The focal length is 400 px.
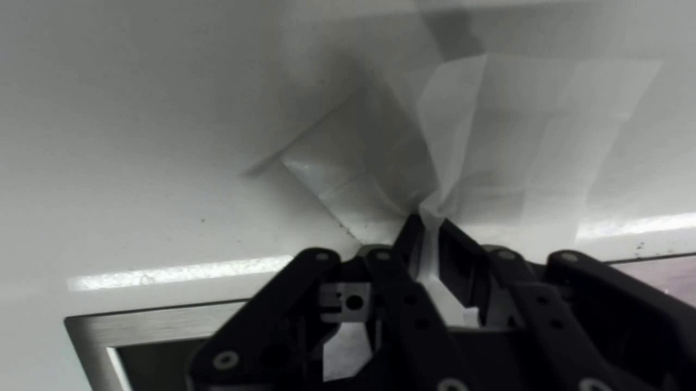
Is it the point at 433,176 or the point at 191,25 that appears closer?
the point at 191,25

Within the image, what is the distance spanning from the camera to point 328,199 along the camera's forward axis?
0.540ft

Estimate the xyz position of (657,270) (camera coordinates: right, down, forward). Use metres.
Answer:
(0.134, 0.032, 0.174)

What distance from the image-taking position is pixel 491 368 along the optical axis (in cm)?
8.3

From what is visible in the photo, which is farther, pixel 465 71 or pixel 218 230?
pixel 218 230

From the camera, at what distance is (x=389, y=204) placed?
16.5cm

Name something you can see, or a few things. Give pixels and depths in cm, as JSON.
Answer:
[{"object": "thin white paper towel", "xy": [533, 130], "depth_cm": 15.5}]

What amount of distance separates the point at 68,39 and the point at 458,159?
0.150 m

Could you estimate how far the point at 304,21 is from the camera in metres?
0.141

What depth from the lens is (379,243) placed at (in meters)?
0.172

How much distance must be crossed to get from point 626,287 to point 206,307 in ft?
0.523

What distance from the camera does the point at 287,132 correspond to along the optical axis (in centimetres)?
15.5

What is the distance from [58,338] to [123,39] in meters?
0.143

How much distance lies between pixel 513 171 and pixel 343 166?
0.069 m

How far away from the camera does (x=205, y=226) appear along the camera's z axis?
0.168 m

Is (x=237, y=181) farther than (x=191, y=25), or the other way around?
(x=237, y=181)

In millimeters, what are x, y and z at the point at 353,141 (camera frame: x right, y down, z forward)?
(2, -22, 156)

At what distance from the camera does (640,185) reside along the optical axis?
16.2 centimetres
